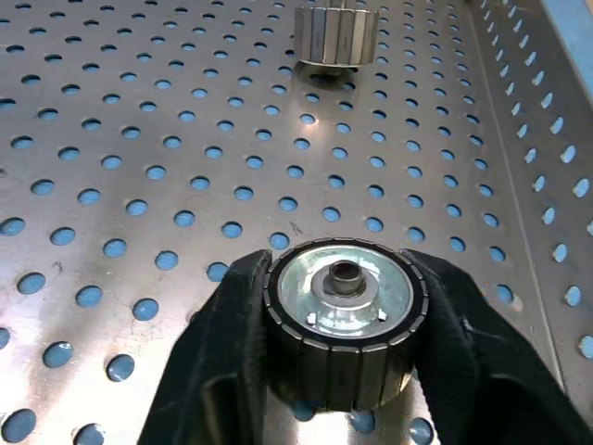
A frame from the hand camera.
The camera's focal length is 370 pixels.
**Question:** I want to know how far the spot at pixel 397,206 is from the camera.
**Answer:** 14.1 centimeters

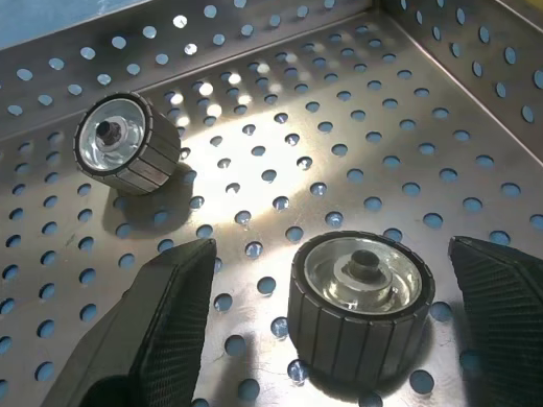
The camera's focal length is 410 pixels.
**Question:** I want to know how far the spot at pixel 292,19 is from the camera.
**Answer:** 21.5 centimeters

